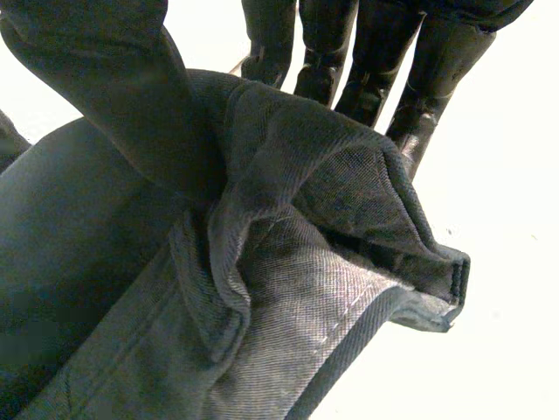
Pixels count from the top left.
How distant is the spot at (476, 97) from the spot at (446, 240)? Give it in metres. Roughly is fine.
About 0.27m apart.
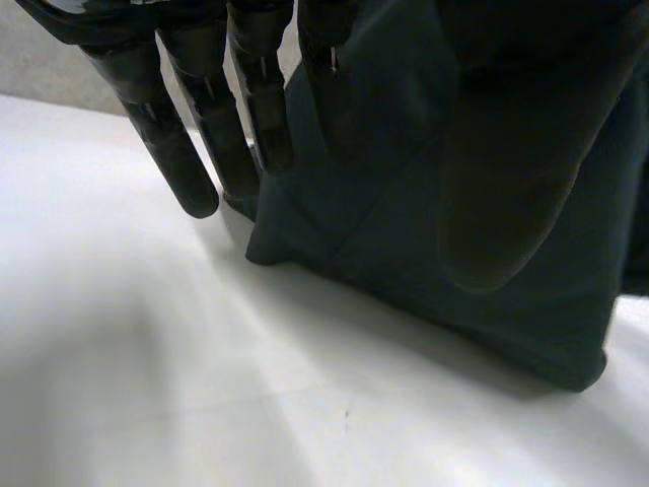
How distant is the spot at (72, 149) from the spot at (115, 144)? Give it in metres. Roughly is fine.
About 0.06m apart.
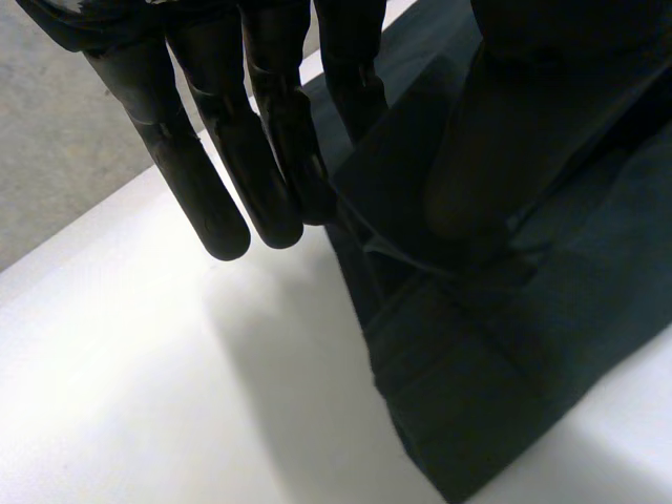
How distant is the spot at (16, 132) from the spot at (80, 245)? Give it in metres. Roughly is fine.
About 0.18m apart.
